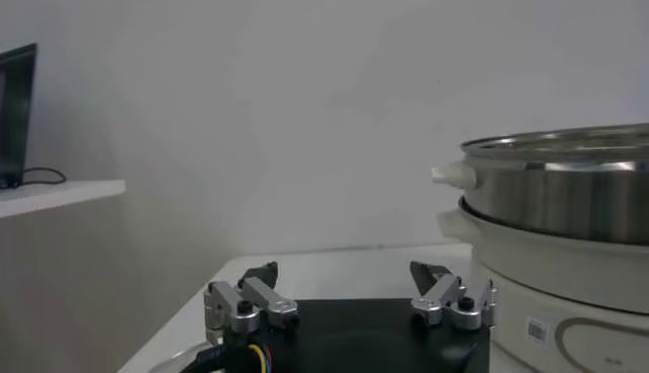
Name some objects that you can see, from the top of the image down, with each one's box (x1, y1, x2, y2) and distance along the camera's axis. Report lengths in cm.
- black monitor: [0, 44, 37, 188], 60.5 cm
- white electric steamer pot: [433, 124, 649, 373], 26.9 cm
- white wall shelf: [0, 180, 126, 218], 37.7 cm

